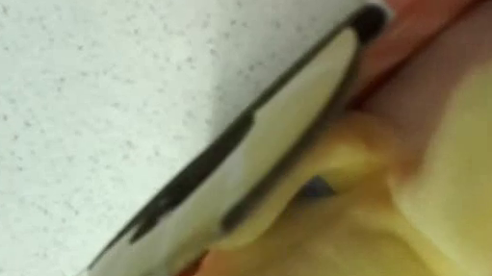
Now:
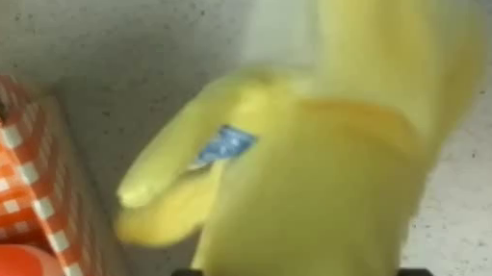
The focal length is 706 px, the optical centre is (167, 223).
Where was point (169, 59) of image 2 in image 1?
out of view
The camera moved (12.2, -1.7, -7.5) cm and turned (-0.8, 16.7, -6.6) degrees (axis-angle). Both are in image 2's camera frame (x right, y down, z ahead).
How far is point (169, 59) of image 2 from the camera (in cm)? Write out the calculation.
In image 1: out of view, so can't triangulate
Depth ≈ 26.5 cm
